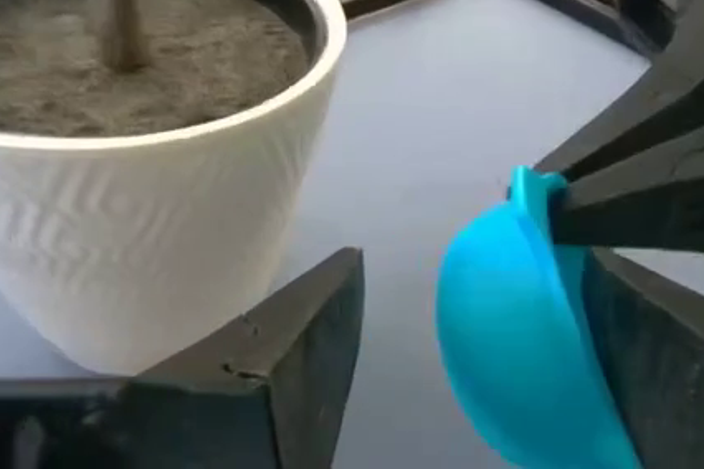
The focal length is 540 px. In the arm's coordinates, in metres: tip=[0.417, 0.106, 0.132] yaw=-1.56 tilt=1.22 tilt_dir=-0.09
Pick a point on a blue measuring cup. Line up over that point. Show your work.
Blue measuring cup: at (526, 375)
Going straight down, the gripper lands at: (469, 284)
Gap right in the picture ≈ 0.012 m
Gap up in the picture ≈ -0.017 m
Picture right, in the arm's axes = (cos(yaw), sin(yaw)) = (cos(-1.56), sin(-1.56)) = (0.011, -1.000)
Picture up, in the arm's axes = (-sin(yaw), cos(yaw)) = (1.000, 0.011)
Move = gap right × picture right + gap up × picture up = 0.012 × (0.011, -1.000) + (-0.017) × (1.000, 0.011) = (-0.017, -0.012) m
Target = tip + move = (0.417, 0.106) + (-0.017, -0.012) = (0.400, 0.094) m
Distance to move = √((-0.017)² + (-0.012)²) = 0.021 m
Already lined up (within 0.02 m)? 0.021 ≥ 0.02, so no
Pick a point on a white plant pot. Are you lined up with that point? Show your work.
White plant pot: at (121, 230)
Going straight down, the gripper lands at: (469, 284)
Gap right in the picture ≈ -0.080 m
Gap up in the picture ≈ 0.019 m
Picture right, in the arm's axes = (cos(yaw), sin(yaw)) = (cos(-1.56), sin(-1.56)) = (0.011, -1.000)
Picture up, in the arm's axes = (-sin(yaw), cos(yaw)) = (1.000, 0.011)
Move = gap right × picture right + gap up × picture up = -0.080 × (0.011, -1.000) + 0.019 × (1.000, 0.011) = (0.018, 0.080) m
Target = tip + move = (0.417, 0.106) + (0.018, 0.080) = (0.435, 0.186) m
Distance to move = √(0.018² + 0.080²) = 0.082 m
Lined up (within 0.02 m)? 0.082 ≥ 0.02, so no
